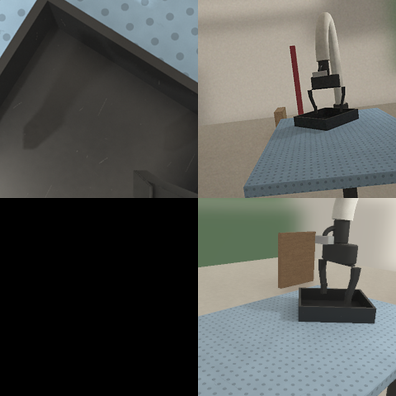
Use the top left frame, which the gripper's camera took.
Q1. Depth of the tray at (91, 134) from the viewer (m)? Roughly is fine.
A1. 0.21 m or so.

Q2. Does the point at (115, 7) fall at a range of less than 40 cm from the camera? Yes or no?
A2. yes

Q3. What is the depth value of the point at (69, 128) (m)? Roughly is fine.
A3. About 0.20 m from the camera.

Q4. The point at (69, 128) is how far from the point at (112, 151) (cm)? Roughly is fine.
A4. I'd say 4 cm.

